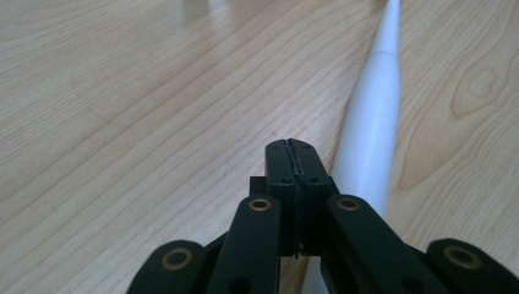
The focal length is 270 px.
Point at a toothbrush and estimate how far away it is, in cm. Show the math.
Position in the image: (370, 123)
Endpoints: (350, 102), (398, 109)
Span in pixels = sqrt((398 - 350)^2 + (109 - 102)^2) = 49 px
Physical span ≈ 2.3 cm
Depth = focal length * physical span / span in pixels = 270 * 2.3 / 49 = 12.7 cm
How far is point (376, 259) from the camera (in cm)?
5.2
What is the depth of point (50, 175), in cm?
13.0
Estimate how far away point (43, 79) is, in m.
0.151
